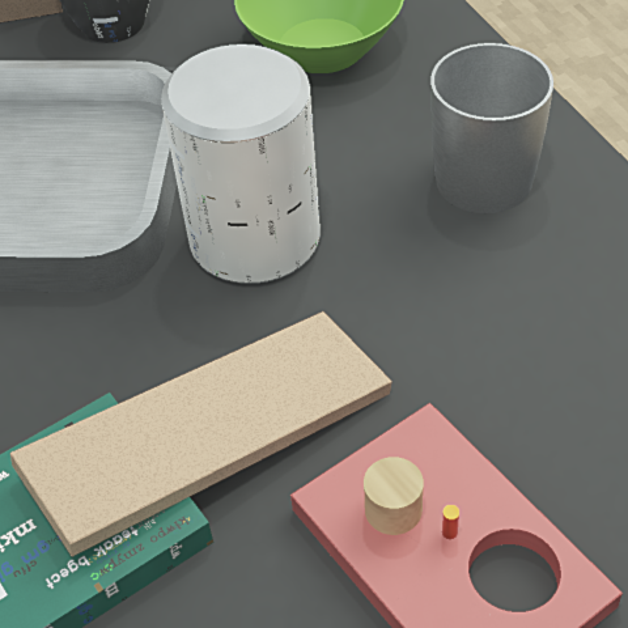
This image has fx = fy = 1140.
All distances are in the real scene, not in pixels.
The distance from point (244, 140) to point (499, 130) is 14.3 cm.
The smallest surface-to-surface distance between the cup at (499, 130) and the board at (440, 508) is 14.5 cm.
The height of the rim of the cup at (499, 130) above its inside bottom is 6.7 cm.
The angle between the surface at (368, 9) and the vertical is 36 deg.
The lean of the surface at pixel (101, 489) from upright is 81 deg.
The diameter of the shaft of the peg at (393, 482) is 2.6 cm.
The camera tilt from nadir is 40 deg.
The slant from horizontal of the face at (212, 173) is 90 deg.
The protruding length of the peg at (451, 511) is 1.8 cm.
